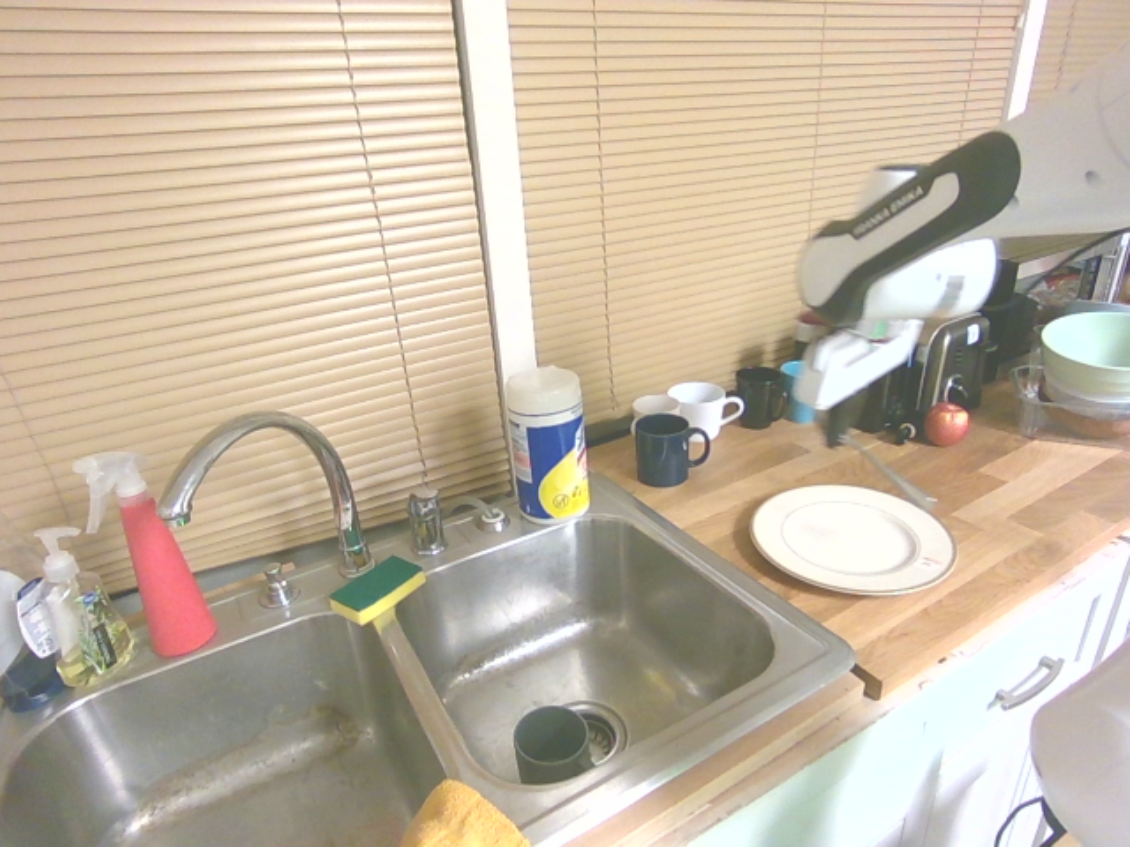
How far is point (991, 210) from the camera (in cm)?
47.3
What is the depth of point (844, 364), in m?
0.782
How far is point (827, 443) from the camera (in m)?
0.881
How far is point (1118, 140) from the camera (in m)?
0.409
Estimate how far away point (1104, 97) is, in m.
0.413
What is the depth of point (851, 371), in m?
0.797
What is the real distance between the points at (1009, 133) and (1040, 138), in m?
0.021
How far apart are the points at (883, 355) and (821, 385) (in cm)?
13.2
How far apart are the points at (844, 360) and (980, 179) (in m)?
0.324
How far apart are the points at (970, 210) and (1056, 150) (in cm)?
5.7
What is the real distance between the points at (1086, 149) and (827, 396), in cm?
38.2
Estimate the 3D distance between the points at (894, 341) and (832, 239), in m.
0.282
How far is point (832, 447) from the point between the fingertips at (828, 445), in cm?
1.4
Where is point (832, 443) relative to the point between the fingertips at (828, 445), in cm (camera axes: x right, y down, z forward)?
-0.2, -0.3, -1.7
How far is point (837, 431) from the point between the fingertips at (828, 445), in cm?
3.3
